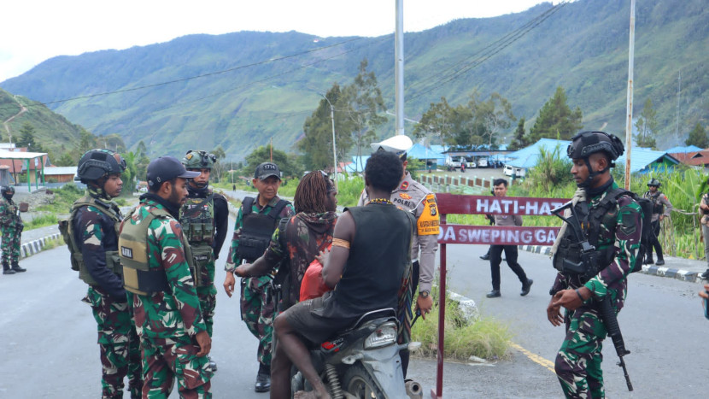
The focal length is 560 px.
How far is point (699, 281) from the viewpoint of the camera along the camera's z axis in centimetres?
978

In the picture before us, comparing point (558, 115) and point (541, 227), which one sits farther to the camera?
point (558, 115)

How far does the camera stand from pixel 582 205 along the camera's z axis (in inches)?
141

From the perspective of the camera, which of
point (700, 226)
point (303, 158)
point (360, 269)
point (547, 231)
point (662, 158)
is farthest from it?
point (303, 158)

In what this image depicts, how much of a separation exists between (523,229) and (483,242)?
329mm

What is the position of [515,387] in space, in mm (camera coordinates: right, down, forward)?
(1351, 1576, 4680)

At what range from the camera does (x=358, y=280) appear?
2.91 metres

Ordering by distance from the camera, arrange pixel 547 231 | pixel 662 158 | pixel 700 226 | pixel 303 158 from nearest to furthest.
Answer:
pixel 547 231 → pixel 700 226 → pixel 662 158 → pixel 303 158

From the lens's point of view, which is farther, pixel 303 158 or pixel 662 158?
pixel 303 158

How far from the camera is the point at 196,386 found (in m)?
3.25

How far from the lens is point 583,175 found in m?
3.47

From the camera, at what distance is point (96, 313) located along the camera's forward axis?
153 inches

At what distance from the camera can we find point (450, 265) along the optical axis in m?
12.0

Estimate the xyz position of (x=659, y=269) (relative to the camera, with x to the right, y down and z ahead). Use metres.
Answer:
(5.87, 1.35, 10.75)

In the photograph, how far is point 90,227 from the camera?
3730 mm

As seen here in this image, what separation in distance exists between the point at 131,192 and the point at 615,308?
71.6 meters

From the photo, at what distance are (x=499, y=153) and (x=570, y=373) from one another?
255 ft

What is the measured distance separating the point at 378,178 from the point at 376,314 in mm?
732

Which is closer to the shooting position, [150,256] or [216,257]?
[150,256]

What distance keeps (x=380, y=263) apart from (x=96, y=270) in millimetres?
2010

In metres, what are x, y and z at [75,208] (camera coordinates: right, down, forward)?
(-1.90, 0.06, 3.80)

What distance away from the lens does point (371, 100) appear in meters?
57.3

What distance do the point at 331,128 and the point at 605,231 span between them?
58.1 m
